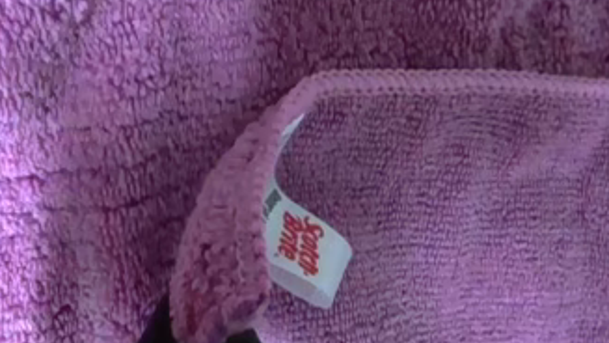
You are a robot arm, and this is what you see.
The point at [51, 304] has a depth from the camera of 11cm.
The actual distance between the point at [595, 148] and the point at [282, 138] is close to 8cm.
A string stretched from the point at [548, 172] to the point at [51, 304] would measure 11cm.
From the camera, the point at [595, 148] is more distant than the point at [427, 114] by 2cm.
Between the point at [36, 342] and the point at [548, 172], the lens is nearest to the point at [36, 342].
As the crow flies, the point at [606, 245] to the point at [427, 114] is 6cm.
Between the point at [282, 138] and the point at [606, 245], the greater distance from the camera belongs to the point at [606, 245].
